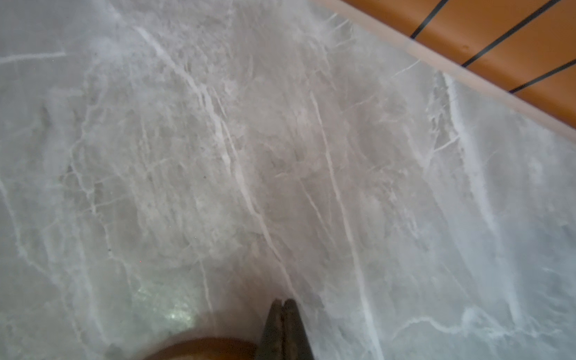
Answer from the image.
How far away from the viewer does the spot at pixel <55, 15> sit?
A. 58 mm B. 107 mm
B
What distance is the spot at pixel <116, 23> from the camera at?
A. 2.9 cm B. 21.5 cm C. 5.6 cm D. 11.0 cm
D
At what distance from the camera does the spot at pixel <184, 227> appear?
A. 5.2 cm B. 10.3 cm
B
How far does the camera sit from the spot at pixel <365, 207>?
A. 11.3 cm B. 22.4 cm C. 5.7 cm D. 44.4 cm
A
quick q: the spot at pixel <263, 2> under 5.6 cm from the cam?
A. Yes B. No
B
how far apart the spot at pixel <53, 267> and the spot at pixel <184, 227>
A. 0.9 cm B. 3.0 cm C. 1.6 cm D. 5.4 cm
D
